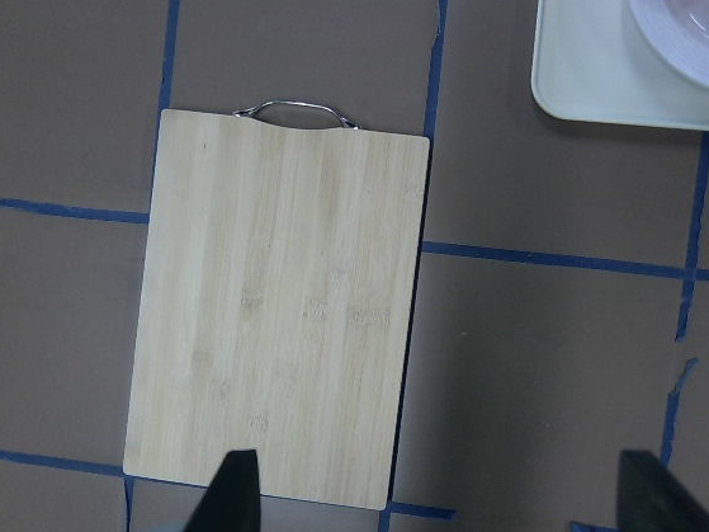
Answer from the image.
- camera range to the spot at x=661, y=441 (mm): 504
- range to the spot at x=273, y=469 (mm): 536
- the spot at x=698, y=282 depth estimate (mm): 497
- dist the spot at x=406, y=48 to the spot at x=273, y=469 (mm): 396
